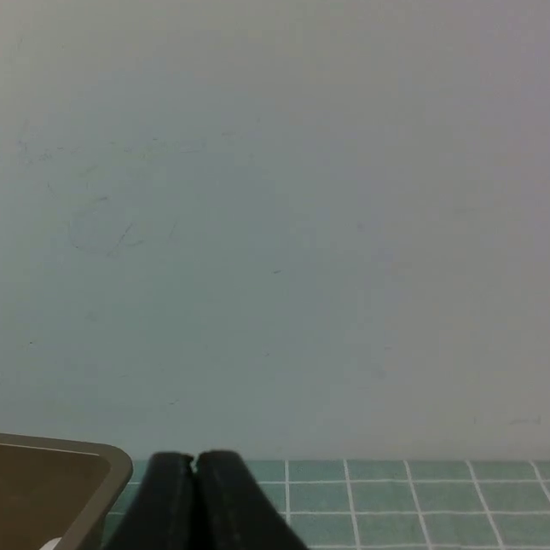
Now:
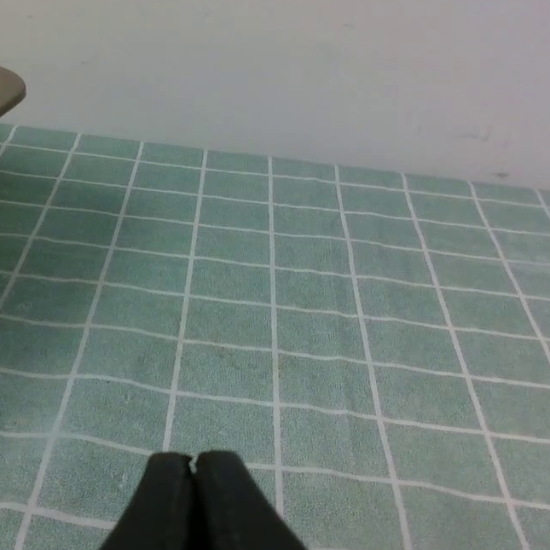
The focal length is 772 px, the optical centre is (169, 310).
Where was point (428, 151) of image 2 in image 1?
[487, 439]
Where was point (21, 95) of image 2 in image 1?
[131, 470]
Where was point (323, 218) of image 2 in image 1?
[403, 523]
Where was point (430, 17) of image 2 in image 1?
[458, 336]
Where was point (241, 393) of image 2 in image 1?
out of view
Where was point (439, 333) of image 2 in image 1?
out of view
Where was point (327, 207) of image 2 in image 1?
[404, 510]
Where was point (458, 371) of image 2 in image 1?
out of view
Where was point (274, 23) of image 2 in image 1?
[326, 357]
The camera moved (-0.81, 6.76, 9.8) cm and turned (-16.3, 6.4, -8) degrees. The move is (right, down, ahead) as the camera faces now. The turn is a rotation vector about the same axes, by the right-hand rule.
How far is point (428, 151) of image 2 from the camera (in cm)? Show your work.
Same point in image 1: (487, 439)
Lens distortion: small
Corrected for the turn = (487, 439) rotated by (16.3, -6.4, 8) degrees = (382, 253)
Parallax in y = 253 - 151 = 102 px
Pixels from centre = 253 - 310 = -57 px
Depth = (focal length · move down - pixels from centre · move ahead) / parallax = (772 · 6.76 - (-57) · 9.8) / 102 = (5218.72 - (-558.6)) / 102 = 5777.32 / 102 = 56.6 cm
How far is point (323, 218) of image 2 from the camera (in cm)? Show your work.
Same point in image 1: (403, 523)
Lens distortion: small
Corrected for the turn = (403, 523) rotated by (16.3, -6.4, 8) degrees = (289, 319)
Parallax in y = 319 - 218 = 101 px
Pixels from centre = 319 - 310 = 9 px
Depth = (focal length · move down - pixels from centre · move ahead) / parallax = (772 · 6.76 - 9 · 9.8) / 101 = (5218.72 - 88.2) / 101 = 5130.52 / 101 = 50.8 cm
